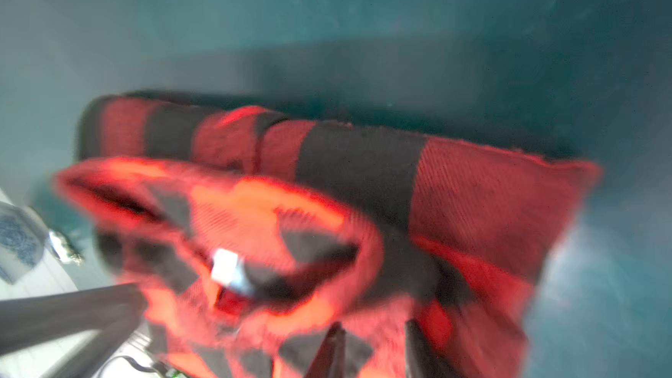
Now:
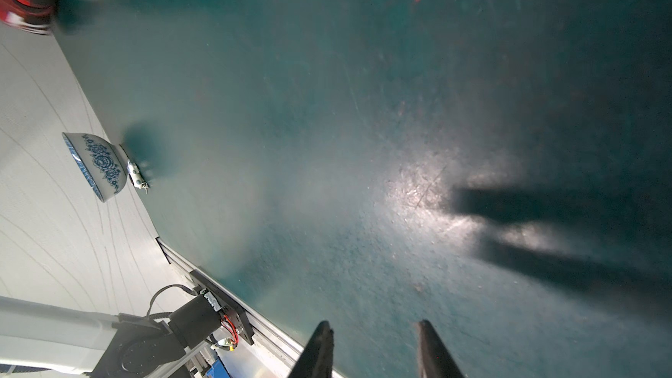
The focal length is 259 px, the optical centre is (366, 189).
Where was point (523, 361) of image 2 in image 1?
out of view
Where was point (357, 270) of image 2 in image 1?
out of view
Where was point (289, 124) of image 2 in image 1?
hidden
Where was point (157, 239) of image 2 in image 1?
hidden
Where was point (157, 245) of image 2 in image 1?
hidden
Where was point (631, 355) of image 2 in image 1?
out of view
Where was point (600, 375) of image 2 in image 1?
out of view
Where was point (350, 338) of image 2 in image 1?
out of view
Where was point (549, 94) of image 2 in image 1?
out of view
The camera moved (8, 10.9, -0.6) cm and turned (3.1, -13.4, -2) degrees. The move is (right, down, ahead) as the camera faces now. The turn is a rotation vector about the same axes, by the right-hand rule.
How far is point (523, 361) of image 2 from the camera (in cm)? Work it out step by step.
Match in image 1: out of view, so can't triangulate
Depth by eye ≈ 11.5 cm
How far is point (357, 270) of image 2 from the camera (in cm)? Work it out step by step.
Match in image 1: out of view, so can't triangulate
Depth by eye ≈ 16.6 cm
